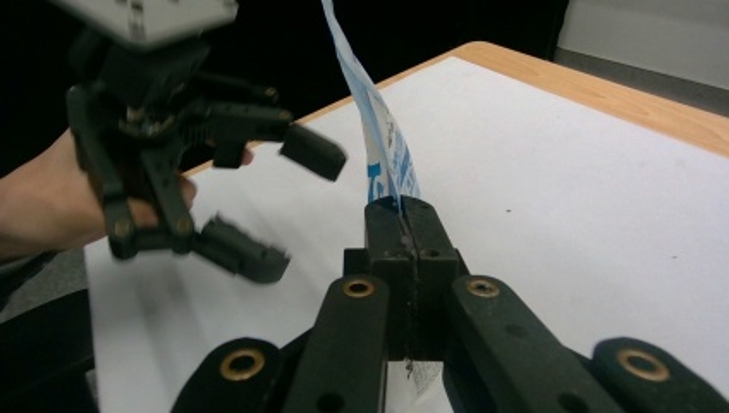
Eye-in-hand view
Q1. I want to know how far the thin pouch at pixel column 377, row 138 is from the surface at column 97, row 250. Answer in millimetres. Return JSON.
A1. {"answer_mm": 346}

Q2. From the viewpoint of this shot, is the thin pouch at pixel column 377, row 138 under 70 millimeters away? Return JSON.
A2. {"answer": false}

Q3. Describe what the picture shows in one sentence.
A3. A black gripper pinches a thin white and blue packet above a table with a white surface and wooden edge, while a person's hand is by a second black gripper on the left.

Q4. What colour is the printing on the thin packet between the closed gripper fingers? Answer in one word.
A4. Blue

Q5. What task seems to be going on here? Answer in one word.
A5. Gripping

